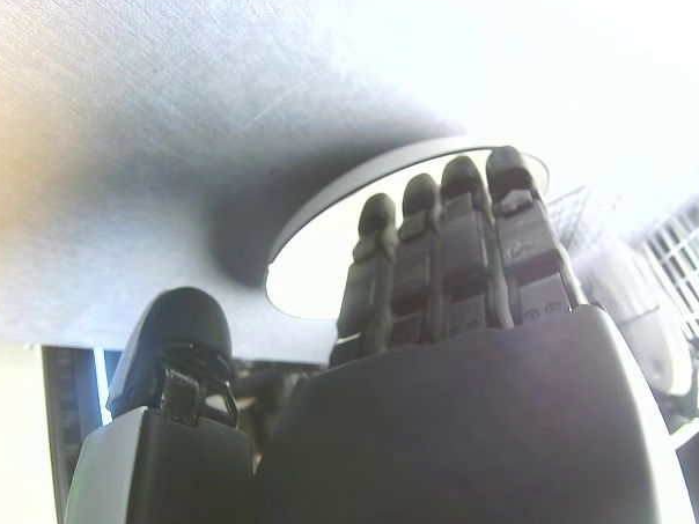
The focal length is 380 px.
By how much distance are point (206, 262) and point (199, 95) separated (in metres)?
0.112

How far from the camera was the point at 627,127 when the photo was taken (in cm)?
25.7

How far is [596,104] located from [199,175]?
22.6 cm

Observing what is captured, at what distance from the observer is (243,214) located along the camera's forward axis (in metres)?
0.203

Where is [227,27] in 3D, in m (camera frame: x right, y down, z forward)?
(-0.036, -0.071, 0.122)

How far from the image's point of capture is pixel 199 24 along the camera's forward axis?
11.9 centimetres

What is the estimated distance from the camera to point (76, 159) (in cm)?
14.3

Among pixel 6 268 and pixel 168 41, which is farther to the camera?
pixel 6 268

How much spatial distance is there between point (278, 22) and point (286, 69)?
0.017 metres

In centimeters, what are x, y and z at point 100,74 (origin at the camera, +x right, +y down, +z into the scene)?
(-7.4, -5.5, 12.1)

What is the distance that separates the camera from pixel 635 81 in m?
0.215

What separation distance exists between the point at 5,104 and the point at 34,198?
0.043m

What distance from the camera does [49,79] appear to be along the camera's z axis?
117 mm

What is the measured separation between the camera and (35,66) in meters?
0.113

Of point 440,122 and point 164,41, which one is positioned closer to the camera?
point 164,41

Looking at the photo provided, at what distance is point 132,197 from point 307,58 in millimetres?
92

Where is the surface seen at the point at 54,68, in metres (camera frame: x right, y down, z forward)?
(-0.083, -0.054, 0.115)

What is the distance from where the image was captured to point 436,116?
18.8 cm

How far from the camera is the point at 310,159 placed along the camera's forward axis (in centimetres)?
18.4

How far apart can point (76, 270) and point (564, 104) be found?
27.2 centimetres
